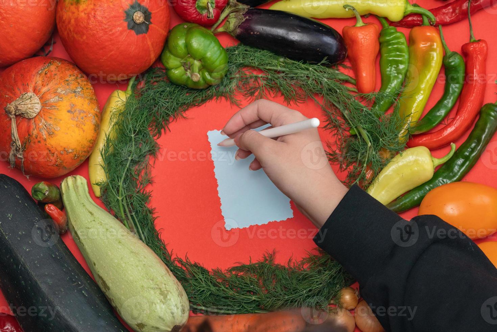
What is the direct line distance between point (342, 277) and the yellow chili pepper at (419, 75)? 30 cm.
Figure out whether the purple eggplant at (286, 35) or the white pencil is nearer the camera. The white pencil.
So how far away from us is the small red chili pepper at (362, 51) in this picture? 78 cm.
